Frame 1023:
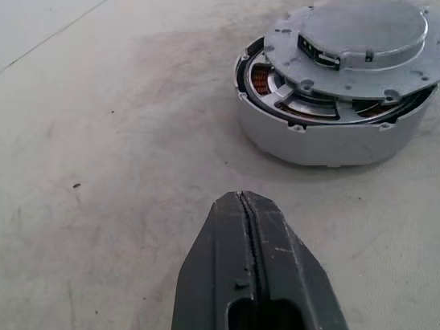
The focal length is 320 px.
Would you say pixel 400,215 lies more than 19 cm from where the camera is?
no

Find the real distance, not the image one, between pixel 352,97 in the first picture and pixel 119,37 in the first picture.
approx. 20.1 cm

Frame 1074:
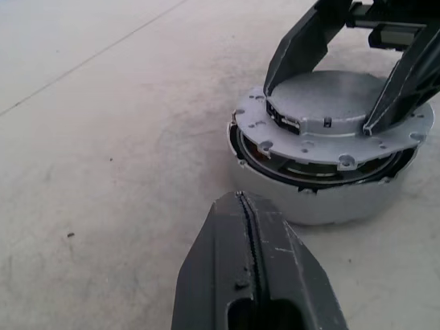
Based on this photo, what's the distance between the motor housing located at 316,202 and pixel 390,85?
approx. 5.5 cm

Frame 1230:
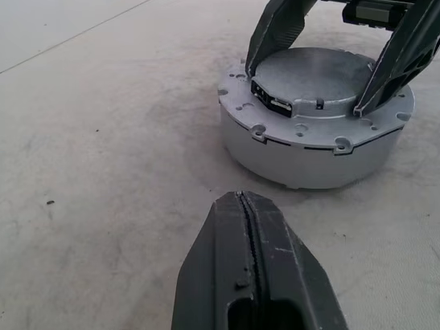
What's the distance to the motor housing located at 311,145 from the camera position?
approx. 12.5 cm

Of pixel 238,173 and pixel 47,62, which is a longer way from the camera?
pixel 47,62

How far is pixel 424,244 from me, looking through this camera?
approx. 12.1 cm

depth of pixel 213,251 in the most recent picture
approx. 6.6 cm

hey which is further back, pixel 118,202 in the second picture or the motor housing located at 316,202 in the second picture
pixel 118,202 in the second picture

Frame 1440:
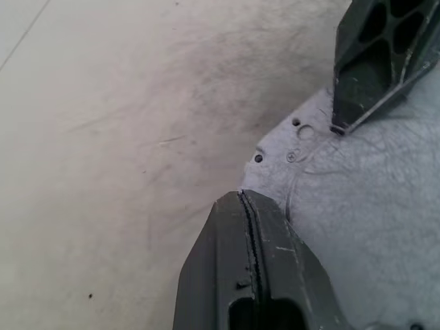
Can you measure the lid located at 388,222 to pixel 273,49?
approx. 11.3 cm

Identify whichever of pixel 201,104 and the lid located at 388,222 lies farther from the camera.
pixel 201,104

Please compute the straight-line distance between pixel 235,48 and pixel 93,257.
approx. 12.4 cm

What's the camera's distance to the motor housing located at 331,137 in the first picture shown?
approx. 12.1 cm

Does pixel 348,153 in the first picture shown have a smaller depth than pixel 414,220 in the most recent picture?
no

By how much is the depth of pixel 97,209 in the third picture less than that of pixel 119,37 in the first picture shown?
11.4 cm

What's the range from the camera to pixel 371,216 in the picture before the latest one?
approx. 13.1 cm

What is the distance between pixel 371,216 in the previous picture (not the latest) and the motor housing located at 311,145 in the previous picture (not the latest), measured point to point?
approx. 4.0 cm

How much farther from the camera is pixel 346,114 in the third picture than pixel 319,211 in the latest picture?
4.8 cm

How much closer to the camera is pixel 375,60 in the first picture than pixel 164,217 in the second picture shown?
2.7 cm

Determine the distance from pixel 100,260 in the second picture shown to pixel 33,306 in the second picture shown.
approx. 3.1 cm

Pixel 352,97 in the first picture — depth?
approx. 11.9 cm

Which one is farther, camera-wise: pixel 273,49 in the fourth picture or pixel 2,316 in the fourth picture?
pixel 273,49 in the fourth picture

